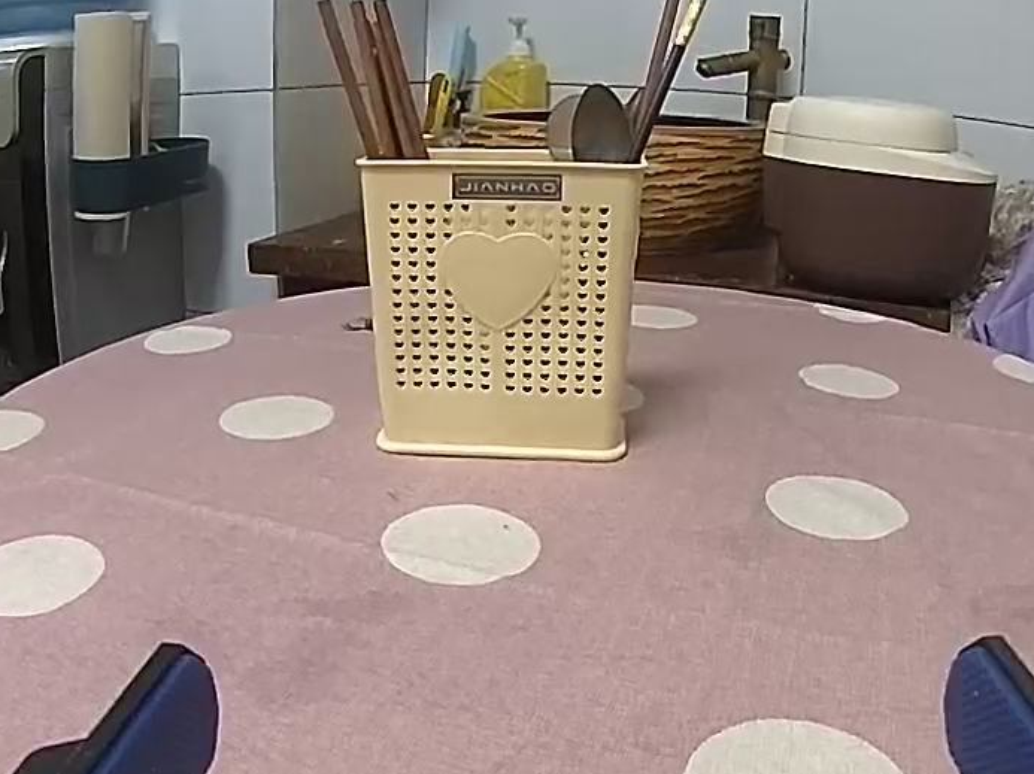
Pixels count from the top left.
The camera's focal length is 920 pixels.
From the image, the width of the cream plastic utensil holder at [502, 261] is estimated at 132 millimetres.
